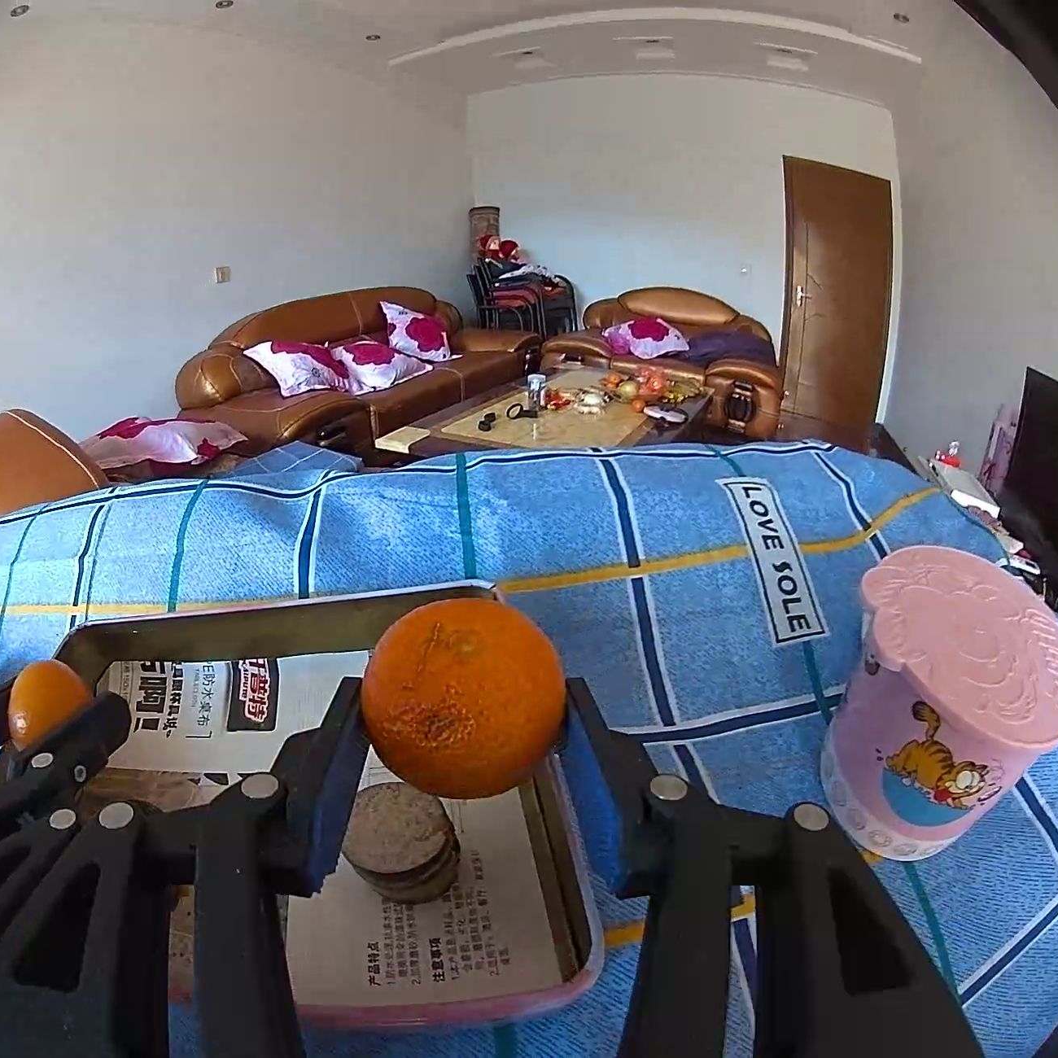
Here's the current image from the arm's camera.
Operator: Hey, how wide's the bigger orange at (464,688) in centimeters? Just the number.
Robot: 4.3
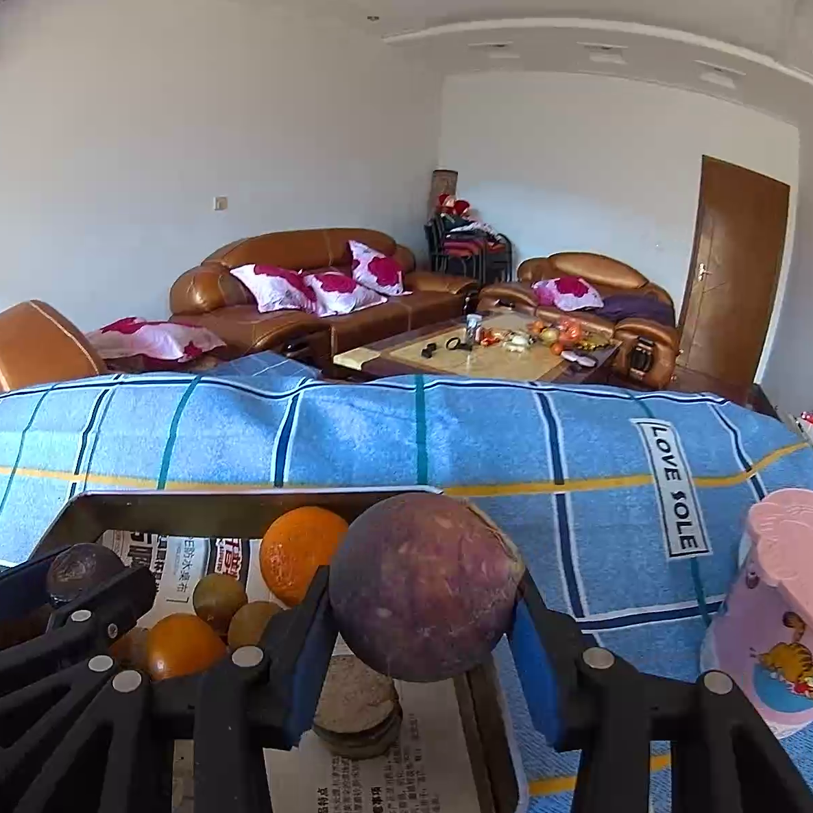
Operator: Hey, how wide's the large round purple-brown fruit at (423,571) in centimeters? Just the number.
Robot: 4.5
